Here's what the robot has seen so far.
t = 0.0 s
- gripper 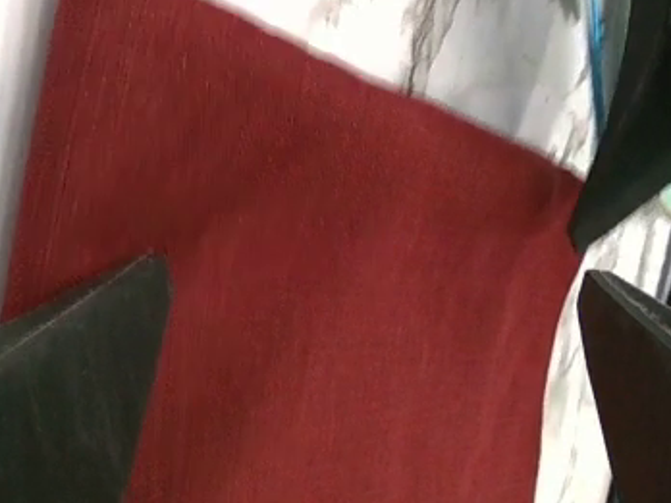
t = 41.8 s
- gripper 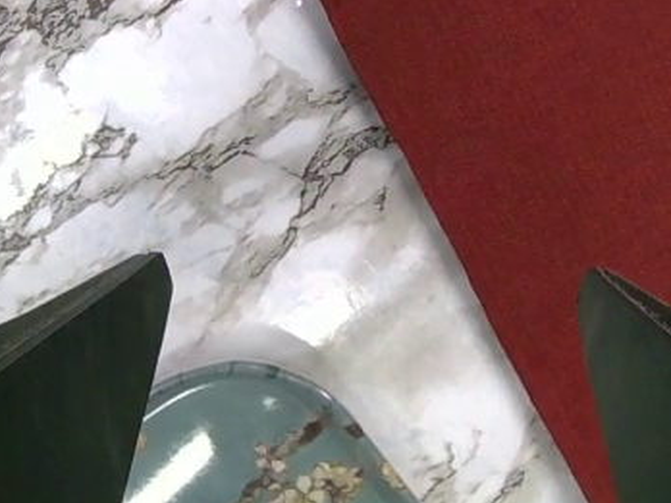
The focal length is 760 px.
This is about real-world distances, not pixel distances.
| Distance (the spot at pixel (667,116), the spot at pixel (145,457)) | 209 mm |
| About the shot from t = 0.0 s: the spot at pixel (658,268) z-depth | 491 mm |
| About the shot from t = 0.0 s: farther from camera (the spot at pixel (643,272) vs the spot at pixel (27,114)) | the spot at pixel (643,272) |
